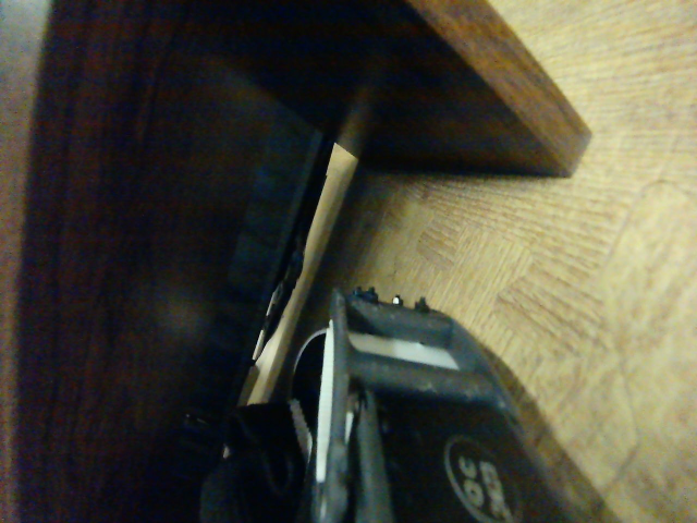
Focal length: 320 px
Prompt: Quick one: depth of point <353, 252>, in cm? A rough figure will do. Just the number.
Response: 23

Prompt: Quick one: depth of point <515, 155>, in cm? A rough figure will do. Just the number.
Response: 9

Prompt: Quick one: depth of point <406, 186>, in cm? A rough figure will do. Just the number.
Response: 17

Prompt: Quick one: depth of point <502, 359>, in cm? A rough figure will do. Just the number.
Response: 8

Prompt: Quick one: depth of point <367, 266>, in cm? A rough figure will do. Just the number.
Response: 19

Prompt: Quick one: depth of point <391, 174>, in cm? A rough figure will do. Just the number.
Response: 20

